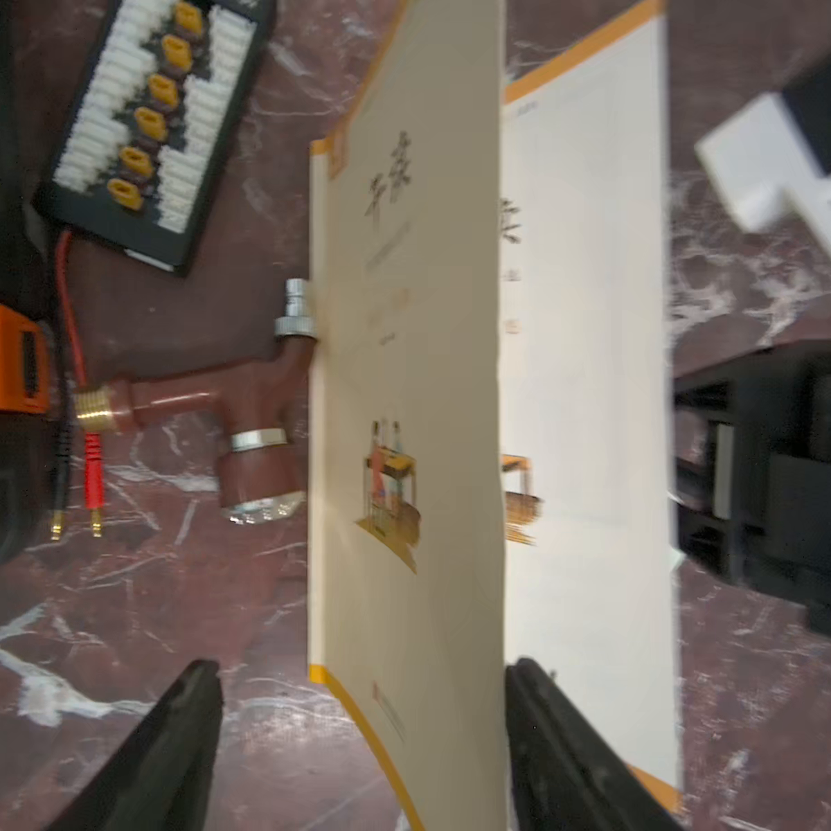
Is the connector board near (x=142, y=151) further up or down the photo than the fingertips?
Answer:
Up
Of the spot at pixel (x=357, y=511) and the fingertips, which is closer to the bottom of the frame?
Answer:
The fingertips
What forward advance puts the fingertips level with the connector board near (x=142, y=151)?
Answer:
Around 18.2 cm
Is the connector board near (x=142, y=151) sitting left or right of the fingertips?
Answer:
Left
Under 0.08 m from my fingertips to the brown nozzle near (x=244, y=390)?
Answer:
Nope
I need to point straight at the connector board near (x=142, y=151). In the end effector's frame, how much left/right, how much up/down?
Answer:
Left: 10.1 cm and up: 9.2 cm
